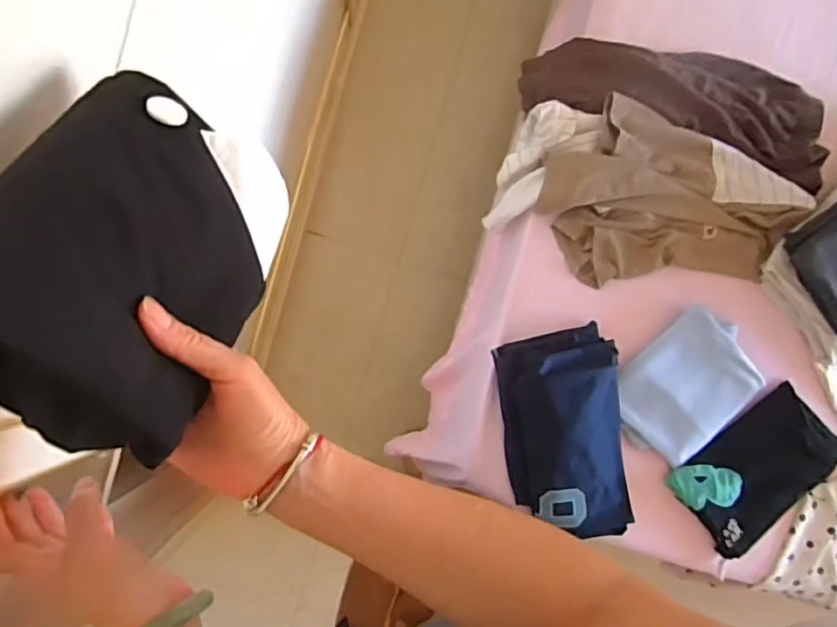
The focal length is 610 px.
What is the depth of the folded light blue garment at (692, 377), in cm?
89.3
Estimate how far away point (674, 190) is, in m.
0.840
